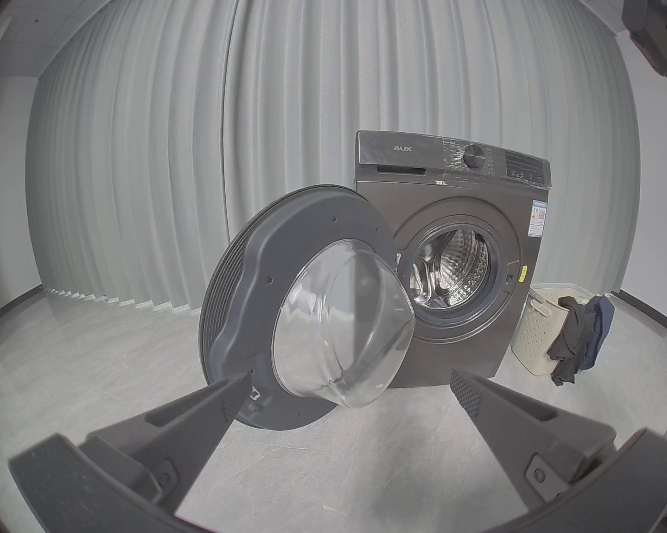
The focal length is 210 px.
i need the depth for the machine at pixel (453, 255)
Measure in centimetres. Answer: 79.6
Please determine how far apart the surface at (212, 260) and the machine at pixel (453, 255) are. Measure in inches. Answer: 47.4
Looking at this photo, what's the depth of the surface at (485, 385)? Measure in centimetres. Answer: 7.0
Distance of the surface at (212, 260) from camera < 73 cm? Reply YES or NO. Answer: NO.
